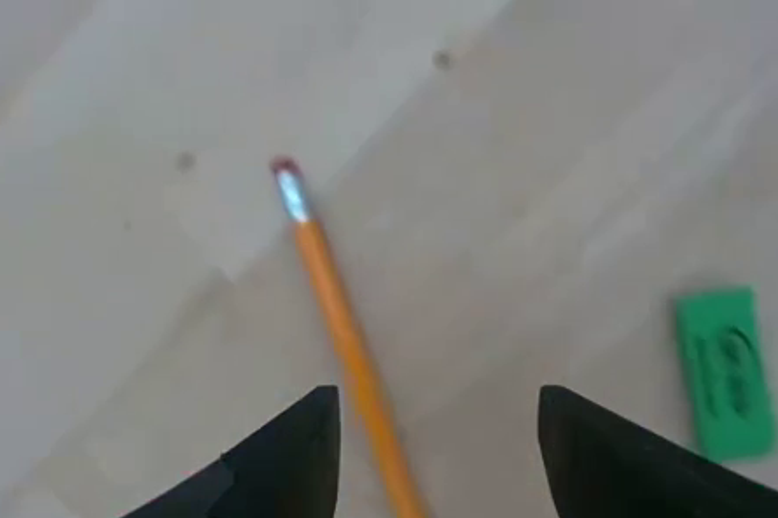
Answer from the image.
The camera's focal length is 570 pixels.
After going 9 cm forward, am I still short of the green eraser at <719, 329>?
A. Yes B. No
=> B
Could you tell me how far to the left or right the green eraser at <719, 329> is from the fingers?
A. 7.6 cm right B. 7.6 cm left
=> A
